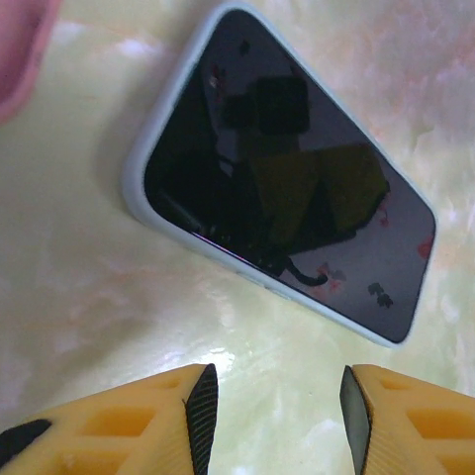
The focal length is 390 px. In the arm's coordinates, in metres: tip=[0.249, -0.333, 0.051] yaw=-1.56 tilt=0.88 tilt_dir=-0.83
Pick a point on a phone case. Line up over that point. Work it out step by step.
Phone case: at (134, 170)
Where the gripper would land: (202, 333)
Gap right in the picture ≈ -0.027 m
Gap up in the picture ≈ 0.046 m
Picture right, in the arm's axes = (cos(yaw), sin(yaw)) = (cos(-1.56), sin(-1.56)) = (0.011, -1.000)
Picture up, in the arm's axes = (-sin(yaw), cos(yaw)) = (1.000, 0.011)
Move = gap right × picture right + gap up × picture up = -0.027 × (0.011, -1.000) + 0.046 × (1.000, 0.011) = (0.046, 0.028) m
New position = tip + move = (0.249, -0.333) + (0.046, 0.028) = (0.295, -0.305) m
Distance to move = √(0.046² + 0.028²) = 0.054 m
Already lined up (within 0.02 m)? 0.054 ≥ 0.02, so no
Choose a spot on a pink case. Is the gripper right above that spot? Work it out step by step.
Pink case: at (4, 34)
Where the gripper would land: (202, 333)
Gap right in the picture ≈ -0.054 m
Gap up in the picture ≈ 0.075 m
Picture right, in the arm's axes = (cos(yaw), sin(yaw)) = (cos(-1.56), sin(-1.56)) = (0.011, -1.000)
Picture up, in the arm's axes = (-sin(yaw), cos(yaw)) = (1.000, 0.011)
Move = gap right × picture right + gap up × picture up = -0.054 × (0.011, -1.000) + 0.075 × (1.000, 0.011) = (0.074, 0.055) m
New position = tip + move = (0.249, -0.333) + (0.074, 0.055) = (0.323, -0.278) m
Distance to move = √(0.074² + 0.055²) = 0.092 m
Lined up (within 0.02 m)? 0.092 ≥ 0.02, so no
